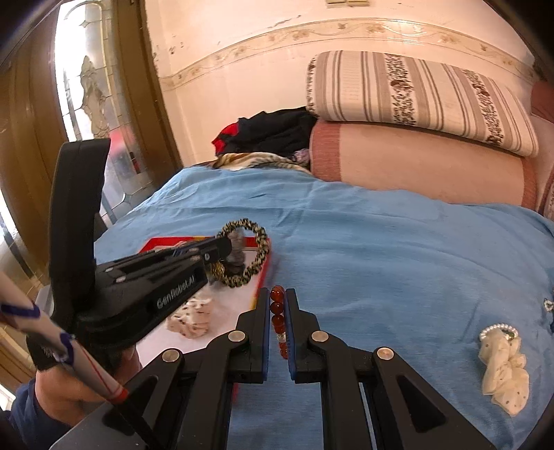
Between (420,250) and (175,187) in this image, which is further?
(175,187)

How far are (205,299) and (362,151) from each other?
0.526 m

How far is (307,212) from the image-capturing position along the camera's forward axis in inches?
16.64

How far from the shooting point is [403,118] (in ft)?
1.267

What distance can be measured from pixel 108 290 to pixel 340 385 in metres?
0.109

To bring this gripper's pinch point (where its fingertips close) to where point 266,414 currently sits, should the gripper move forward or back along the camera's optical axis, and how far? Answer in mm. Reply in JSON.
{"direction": "forward", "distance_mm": 35}

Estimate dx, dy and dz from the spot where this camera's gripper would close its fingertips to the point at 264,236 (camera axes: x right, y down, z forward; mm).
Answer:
(-9, -39, 62)

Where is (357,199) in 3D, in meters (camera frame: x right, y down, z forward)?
(0.198, -0.095, 0.472)

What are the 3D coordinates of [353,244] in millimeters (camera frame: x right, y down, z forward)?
(134, 8, 341)

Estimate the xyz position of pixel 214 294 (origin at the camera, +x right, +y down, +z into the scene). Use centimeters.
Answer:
(-8.8, 8.2, 30.4)

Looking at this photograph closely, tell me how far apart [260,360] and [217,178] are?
0.684m

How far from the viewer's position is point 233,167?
735 millimetres

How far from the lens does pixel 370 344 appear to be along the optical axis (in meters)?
0.210

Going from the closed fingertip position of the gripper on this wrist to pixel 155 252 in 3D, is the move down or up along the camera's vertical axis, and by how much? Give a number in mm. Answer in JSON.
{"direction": "up", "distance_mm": 25}

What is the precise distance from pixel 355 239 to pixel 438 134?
0.409 metres

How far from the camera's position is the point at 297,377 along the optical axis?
62 millimetres

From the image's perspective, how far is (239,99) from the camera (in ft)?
2.799

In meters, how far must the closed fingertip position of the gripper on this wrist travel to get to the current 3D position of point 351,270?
0.207

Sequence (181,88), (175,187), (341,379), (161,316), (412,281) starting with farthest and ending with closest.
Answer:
(181,88) > (175,187) > (412,281) > (161,316) > (341,379)

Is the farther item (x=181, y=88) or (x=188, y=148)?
(x=188, y=148)

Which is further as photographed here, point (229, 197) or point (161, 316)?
point (229, 197)

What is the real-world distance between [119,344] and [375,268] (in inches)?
12.48

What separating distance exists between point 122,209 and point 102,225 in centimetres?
14.9

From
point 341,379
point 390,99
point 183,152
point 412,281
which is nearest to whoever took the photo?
point 341,379

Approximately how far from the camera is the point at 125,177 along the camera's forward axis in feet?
2.885

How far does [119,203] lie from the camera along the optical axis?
2.889ft

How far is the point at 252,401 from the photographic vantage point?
17.9cm
